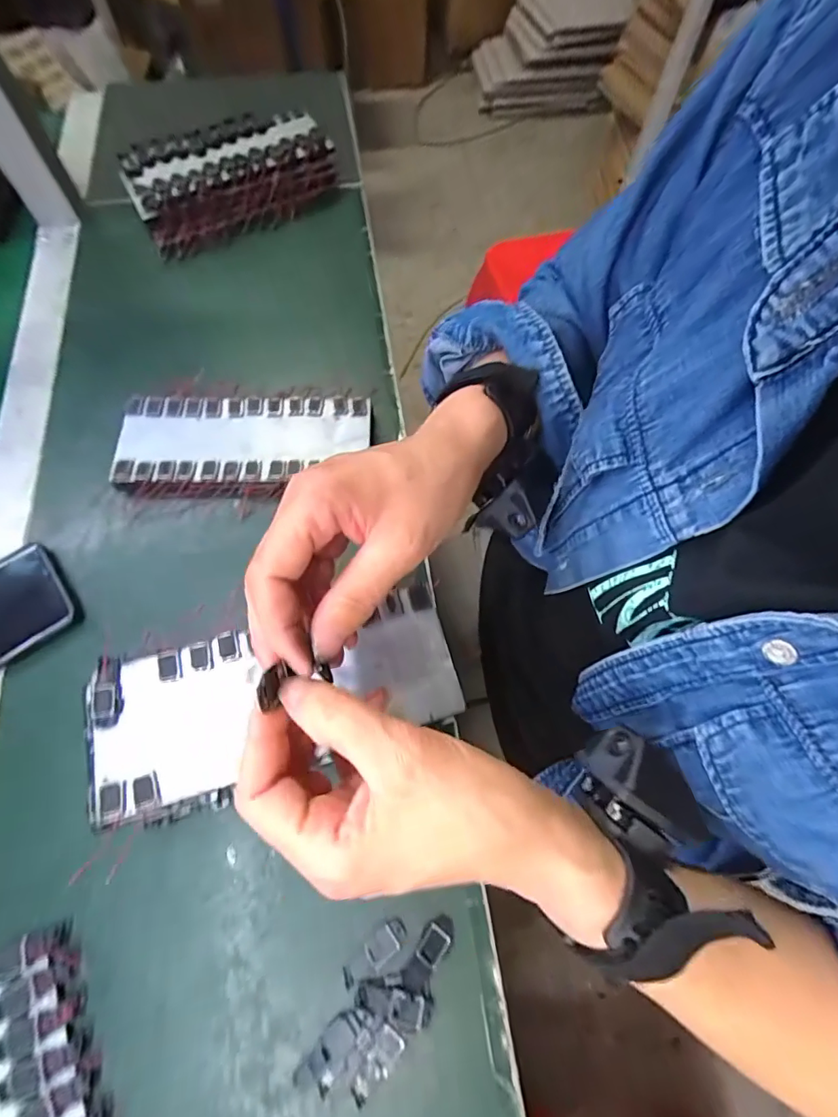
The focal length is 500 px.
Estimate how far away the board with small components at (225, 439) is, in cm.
40.7
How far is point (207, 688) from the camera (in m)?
0.275
